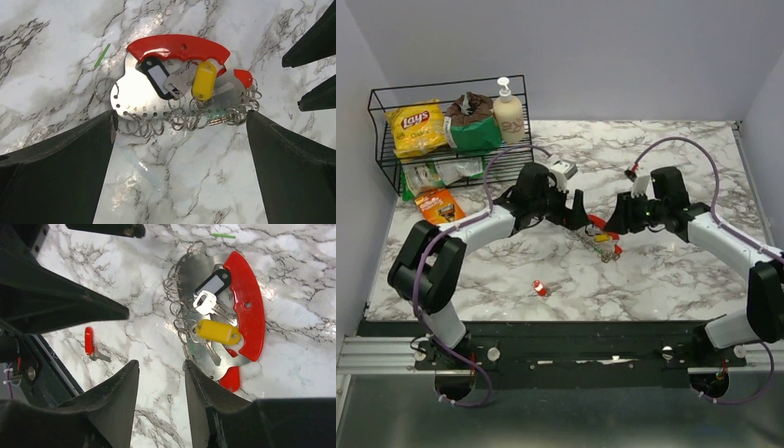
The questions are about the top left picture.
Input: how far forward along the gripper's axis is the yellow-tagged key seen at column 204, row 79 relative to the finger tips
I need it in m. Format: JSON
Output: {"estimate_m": 0.086}
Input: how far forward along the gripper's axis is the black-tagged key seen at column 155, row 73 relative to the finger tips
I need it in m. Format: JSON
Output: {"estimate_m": 0.080}
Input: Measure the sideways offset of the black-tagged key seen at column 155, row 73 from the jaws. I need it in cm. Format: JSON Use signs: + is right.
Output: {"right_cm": -3.0}
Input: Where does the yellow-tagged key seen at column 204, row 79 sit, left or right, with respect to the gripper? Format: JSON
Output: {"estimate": "right"}
